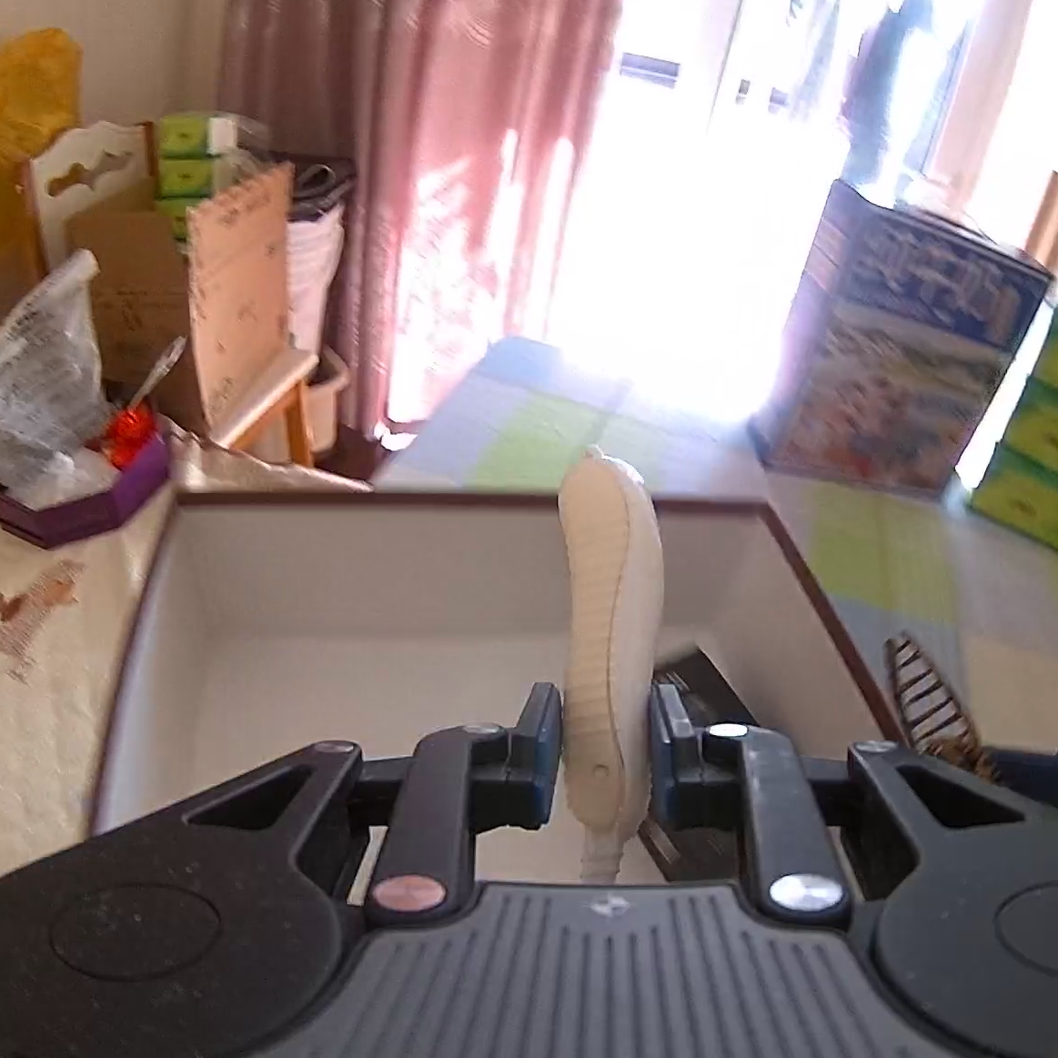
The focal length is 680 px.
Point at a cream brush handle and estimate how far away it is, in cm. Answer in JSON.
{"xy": [609, 592], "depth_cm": 13.5}
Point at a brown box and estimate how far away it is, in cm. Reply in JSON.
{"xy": [759, 599], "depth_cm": 40.8}
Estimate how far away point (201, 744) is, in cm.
31.4
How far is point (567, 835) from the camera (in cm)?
33.1
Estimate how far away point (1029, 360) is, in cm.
58.4
